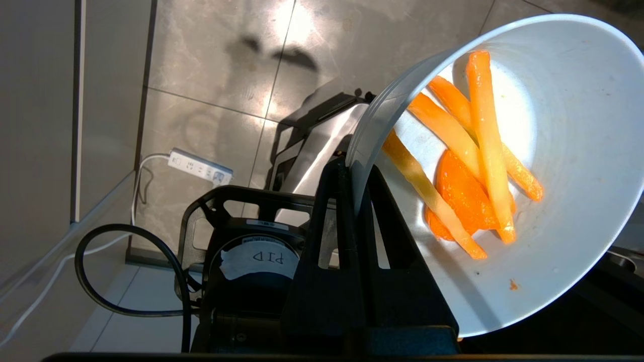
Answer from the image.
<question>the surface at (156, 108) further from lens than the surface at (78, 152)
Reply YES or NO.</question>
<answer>YES</answer>
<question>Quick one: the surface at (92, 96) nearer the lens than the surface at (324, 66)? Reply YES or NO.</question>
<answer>YES</answer>
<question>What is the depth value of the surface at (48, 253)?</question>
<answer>Roughly 0.629 m</answer>
